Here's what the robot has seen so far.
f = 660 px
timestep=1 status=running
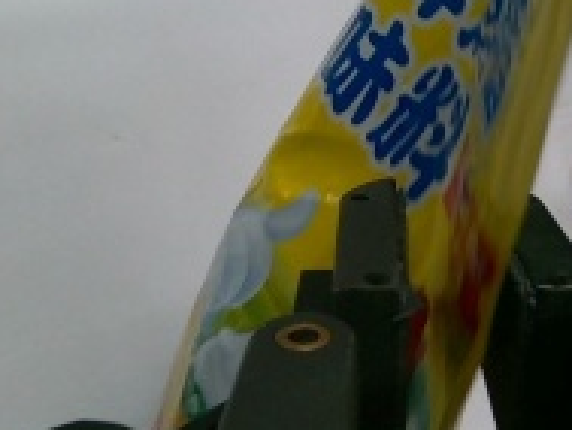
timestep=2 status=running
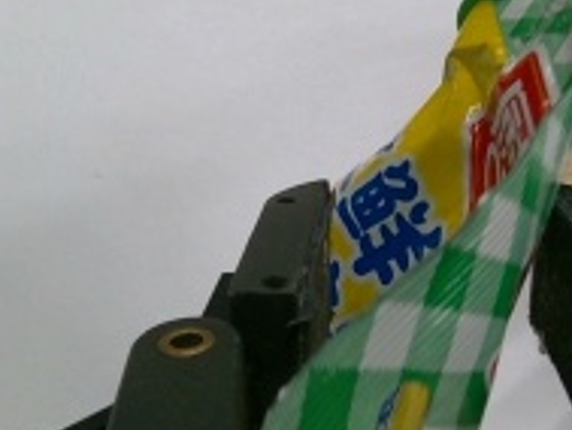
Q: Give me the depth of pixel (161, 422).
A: ~6.2 cm
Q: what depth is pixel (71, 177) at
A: ~28.7 cm
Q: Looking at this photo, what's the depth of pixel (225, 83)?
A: ~34.8 cm
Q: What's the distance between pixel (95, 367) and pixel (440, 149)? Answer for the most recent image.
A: ~17.3 cm
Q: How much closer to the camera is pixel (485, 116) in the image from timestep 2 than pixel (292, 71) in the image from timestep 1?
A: 19.7 cm
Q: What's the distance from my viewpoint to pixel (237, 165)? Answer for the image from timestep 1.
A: ~26.1 cm
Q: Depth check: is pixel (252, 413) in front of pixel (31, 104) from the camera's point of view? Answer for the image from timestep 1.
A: yes
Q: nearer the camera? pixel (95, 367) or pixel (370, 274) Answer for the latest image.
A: pixel (370, 274)
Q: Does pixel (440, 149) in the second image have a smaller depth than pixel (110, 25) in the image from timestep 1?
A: yes
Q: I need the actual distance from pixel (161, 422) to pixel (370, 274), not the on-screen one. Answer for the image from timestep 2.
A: ~6.8 cm
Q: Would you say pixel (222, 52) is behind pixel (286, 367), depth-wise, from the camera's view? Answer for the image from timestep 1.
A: yes
